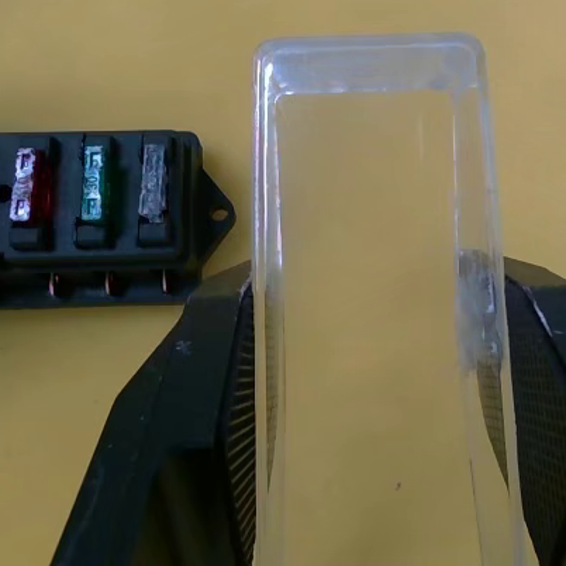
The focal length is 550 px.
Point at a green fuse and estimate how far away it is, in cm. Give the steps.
Position in the image: (95, 200)
Opposite edges: (94, 221), (97, 145)
Size in pixels = sqrt((97 - 94)**2 + (221 - 145)**2) = 76 px
Actual size ~ 2.0 cm
Depth = focal length * actual size / size in pixels = 550 * 2.0 / 76 = 14.5 cm
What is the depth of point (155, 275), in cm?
15.2
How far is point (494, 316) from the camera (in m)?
0.08
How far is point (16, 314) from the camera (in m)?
0.15
